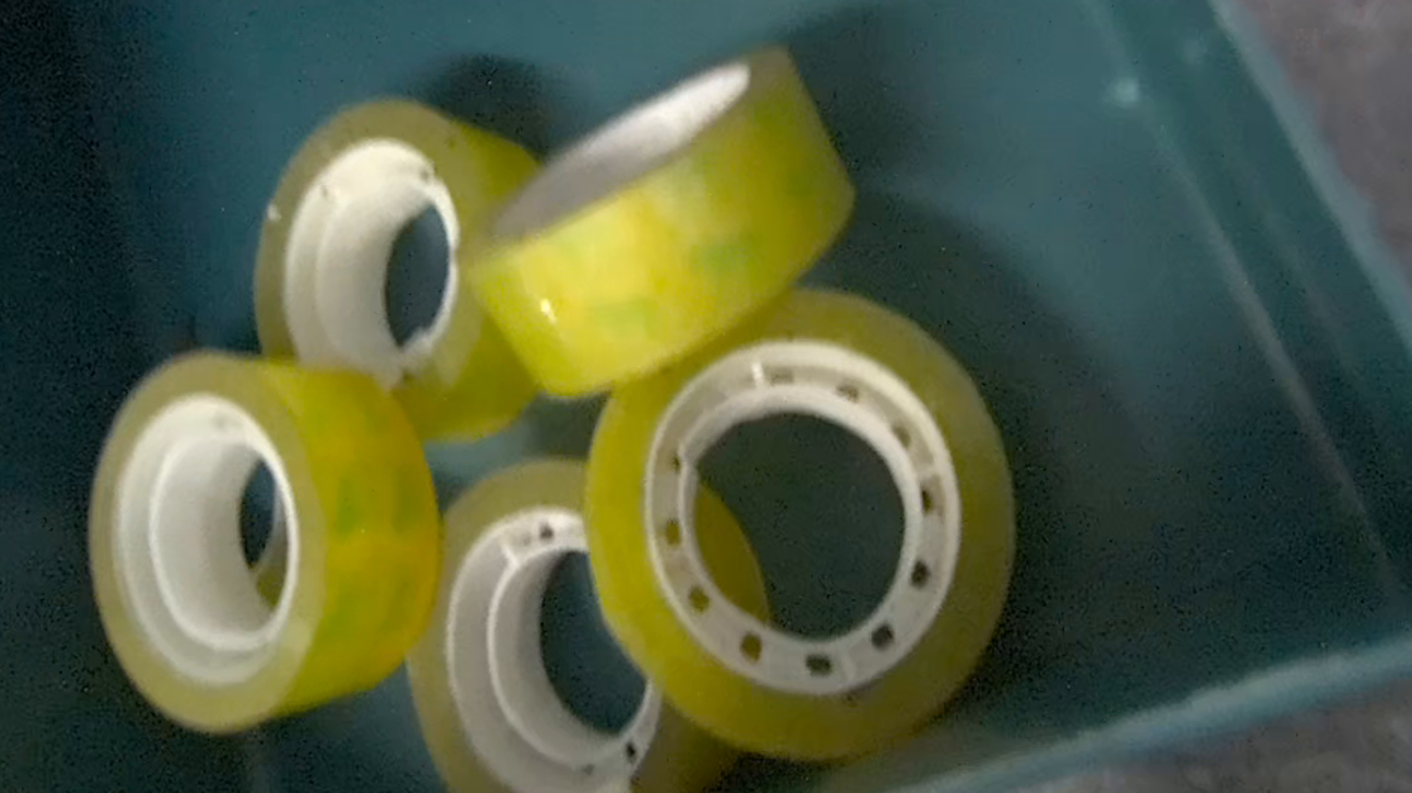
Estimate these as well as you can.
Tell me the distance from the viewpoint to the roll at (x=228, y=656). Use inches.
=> The z-distance from the camera to the roll at (x=228, y=656) is 5.2 inches.
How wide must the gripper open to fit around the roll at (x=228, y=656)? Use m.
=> The roll at (x=228, y=656) is roughly 0.047 meters across.
